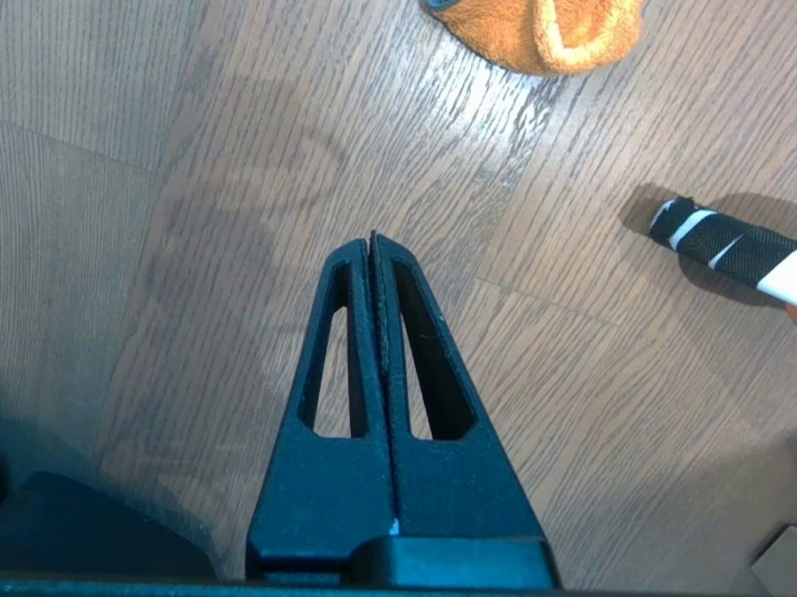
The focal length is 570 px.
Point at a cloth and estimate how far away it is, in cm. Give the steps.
Location: (544, 11)
Endpoints: (435, 15), (640, 15)
Apparent size = 640 - 435 = 205 px
Physical size ~ 11.8 cm
Distance = focal length * physical size / apparent size = 570 * 11.8 / 205 = 32.8 cm
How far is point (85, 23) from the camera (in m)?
0.387
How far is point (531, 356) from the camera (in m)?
0.459
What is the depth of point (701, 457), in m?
0.493
